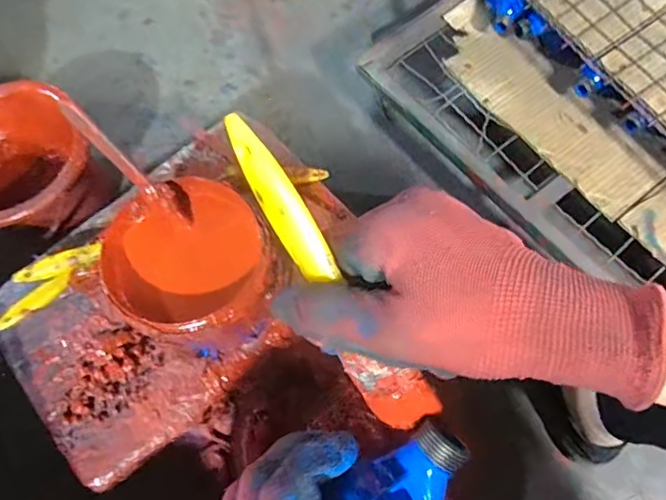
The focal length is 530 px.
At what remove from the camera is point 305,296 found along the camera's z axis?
0.705ft

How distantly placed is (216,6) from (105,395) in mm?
737

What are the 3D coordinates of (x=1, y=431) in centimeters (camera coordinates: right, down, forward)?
(-46.0, 25.2, 73.3)

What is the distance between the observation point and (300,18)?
3.120 ft

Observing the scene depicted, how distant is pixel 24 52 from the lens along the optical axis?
992mm

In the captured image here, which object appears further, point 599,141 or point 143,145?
point 143,145

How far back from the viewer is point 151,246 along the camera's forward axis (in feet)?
1.574

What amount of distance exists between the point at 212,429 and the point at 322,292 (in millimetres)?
488

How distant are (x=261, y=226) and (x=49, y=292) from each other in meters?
0.287

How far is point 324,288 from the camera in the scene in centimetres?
21.5

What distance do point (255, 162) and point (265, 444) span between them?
478mm

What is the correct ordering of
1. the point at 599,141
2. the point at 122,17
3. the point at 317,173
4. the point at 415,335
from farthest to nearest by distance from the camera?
the point at 122,17, the point at 599,141, the point at 317,173, the point at 415,335

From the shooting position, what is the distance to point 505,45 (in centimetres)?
73.8

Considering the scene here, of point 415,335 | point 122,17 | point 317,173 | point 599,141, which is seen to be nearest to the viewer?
point 415,335

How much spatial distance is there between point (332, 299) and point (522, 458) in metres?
0.546

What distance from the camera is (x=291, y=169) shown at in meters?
0.612

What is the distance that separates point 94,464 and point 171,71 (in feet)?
2.178

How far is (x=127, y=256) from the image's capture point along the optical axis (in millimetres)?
474

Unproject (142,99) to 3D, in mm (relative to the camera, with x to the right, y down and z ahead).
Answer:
(-324, -256, 906)

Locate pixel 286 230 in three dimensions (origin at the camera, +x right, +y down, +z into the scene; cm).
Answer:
(-1.9, -0.8, 22.3)

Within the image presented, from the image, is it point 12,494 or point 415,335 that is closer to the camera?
point 415,335

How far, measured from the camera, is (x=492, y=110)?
70.9 cm

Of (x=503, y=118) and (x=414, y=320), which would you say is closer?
(x=414, y=320)
